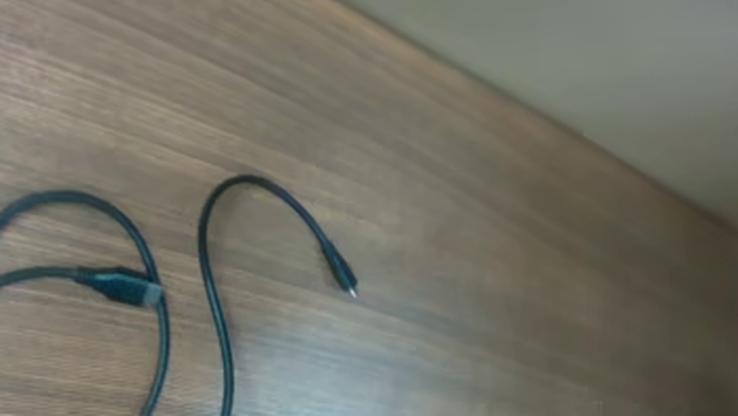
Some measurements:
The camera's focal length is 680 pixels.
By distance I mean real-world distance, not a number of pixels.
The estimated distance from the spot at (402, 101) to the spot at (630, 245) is 343 millimetres.
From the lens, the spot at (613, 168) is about 765 millimetres away.
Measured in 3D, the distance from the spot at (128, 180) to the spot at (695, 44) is 447 millimetres.
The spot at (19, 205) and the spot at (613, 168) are 608 millimetres apart.
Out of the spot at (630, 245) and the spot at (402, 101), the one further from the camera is the spot at (630, 245).
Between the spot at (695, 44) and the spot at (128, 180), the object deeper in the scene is the spot at (695, 44).
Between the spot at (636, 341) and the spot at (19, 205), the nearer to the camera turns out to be the spot at (19, 205).
